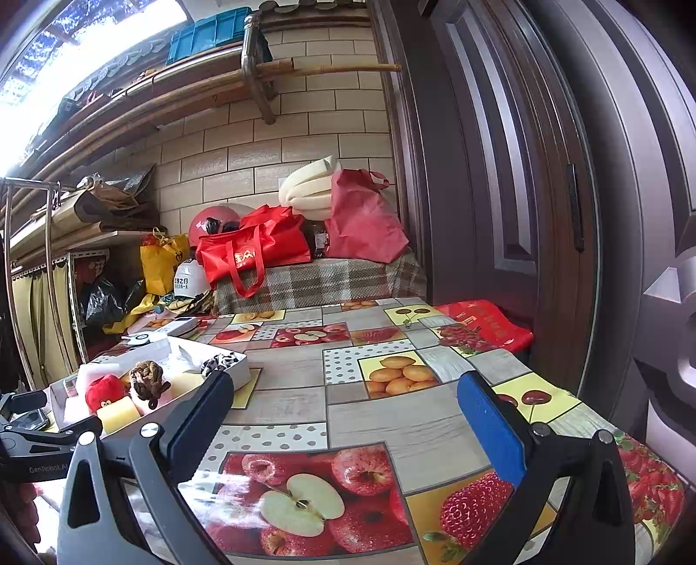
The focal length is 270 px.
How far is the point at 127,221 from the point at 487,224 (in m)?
1.42

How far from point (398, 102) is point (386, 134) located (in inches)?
10.26

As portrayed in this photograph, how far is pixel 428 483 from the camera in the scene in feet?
0.57

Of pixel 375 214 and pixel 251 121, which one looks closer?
pixel 375 214

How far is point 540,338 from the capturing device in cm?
55.5

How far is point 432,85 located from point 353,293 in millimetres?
880

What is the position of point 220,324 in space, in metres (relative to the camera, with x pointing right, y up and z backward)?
(-0.354, -0.085, -0.704)

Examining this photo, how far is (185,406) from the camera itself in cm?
7.7

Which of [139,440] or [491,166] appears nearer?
[139,440]

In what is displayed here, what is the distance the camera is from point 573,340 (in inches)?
12.93

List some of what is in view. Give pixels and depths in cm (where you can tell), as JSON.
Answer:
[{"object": "dark door", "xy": [544, 196]}, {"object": "tray", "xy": [237, 374], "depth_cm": 35.7}]

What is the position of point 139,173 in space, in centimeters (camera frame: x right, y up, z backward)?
(-107.2, 63.6, -98.8)

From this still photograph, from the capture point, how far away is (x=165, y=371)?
0.40 m

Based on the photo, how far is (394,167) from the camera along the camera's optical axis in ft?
3.86

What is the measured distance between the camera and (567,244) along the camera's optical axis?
335 millimetres

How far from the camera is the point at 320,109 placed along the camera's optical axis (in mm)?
1113

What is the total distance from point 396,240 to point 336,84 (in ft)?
3.21

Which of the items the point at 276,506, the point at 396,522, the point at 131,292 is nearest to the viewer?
the point at 396,522
